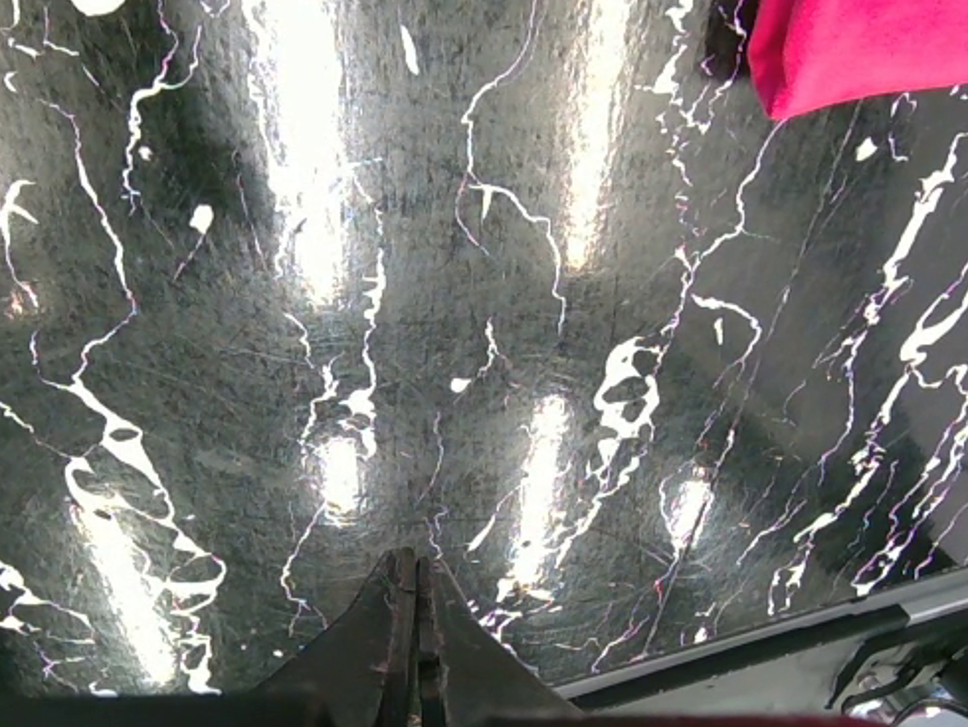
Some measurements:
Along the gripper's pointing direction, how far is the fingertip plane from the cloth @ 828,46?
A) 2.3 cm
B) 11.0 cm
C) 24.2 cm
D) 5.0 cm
B)
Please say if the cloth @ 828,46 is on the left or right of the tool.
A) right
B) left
A)
